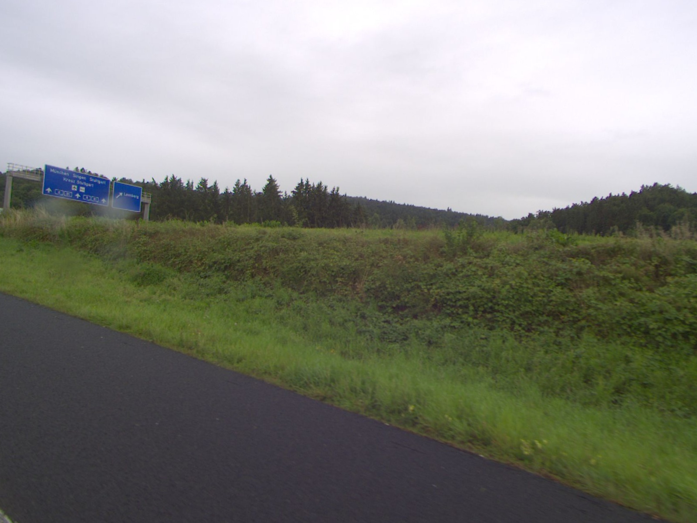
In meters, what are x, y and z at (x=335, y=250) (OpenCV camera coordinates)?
(-0.36, -0.30, 12.52)

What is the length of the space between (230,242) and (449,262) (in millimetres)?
7532

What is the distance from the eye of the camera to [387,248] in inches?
471

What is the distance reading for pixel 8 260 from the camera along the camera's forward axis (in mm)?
17561

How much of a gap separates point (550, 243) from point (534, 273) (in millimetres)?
1386

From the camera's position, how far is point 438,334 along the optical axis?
847cm

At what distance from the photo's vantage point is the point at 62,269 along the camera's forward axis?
15681 mm

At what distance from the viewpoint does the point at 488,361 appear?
744cm

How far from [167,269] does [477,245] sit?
962 cm

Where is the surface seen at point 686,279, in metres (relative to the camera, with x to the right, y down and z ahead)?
(6.38, 0.33, 7.77)

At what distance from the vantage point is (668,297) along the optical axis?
7420 millimetres

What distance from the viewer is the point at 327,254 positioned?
1201cm

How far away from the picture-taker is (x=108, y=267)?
15.6 metres

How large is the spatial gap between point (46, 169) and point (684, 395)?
73588mm

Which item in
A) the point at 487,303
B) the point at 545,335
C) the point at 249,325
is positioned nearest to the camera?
the point at 545,335

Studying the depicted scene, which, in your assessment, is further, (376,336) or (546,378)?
(376,336)

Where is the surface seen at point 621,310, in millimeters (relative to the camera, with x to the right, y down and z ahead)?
(5035, 870, 7634)

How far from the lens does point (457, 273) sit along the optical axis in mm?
9897

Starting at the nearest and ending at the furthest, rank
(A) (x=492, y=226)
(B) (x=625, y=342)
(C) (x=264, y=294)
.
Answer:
1. (B) (x=625, y=342)
2. (C) (x=264, y=294)
3. (A) (x=492, y=226)

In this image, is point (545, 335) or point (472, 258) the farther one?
point (472, 258)

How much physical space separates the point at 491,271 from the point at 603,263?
2431mm

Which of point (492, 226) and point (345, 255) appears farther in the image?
point (492, 226)

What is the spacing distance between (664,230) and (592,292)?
268 centimetres
